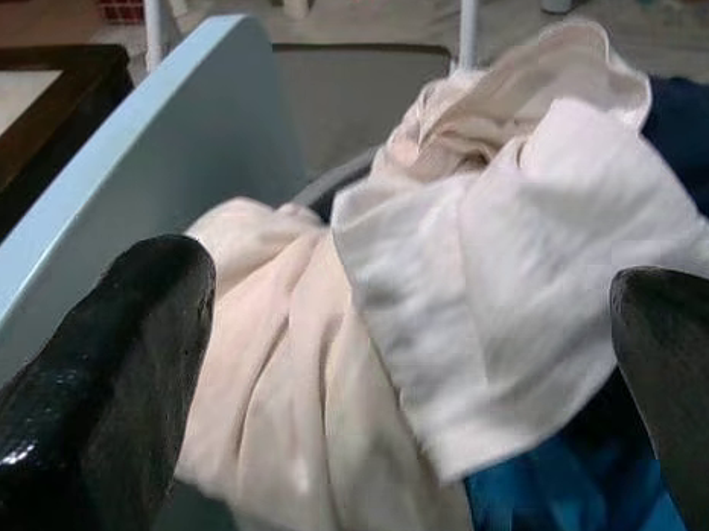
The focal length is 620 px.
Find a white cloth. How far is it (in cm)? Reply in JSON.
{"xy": [518, 187], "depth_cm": 17.4}
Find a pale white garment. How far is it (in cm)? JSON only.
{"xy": [298, 437], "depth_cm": 20.0}
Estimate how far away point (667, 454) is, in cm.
8.4
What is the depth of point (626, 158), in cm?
16.8
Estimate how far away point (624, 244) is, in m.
0.162
